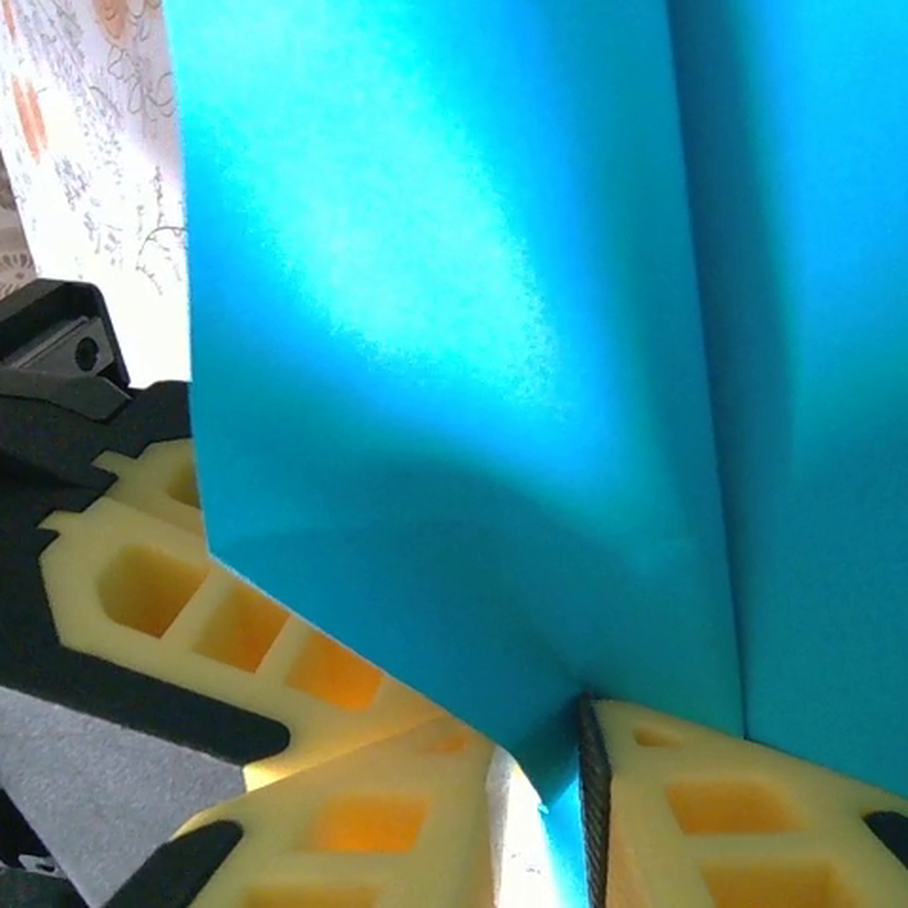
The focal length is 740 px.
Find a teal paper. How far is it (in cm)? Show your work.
Position in the image: (451, 401)
Endpoints: (193, 419), (703, 363)
Apparent span = sqrt((703 - 193)**2 + (419 - 363)**2) = 513 px
Physical span ~ 4.8 cm
Depth = focal length * physical span / apparent span = 740 * 4.8 / 513 = 6.9 cm
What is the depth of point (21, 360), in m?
0.12
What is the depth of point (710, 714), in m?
0.08
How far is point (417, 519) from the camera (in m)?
0.07
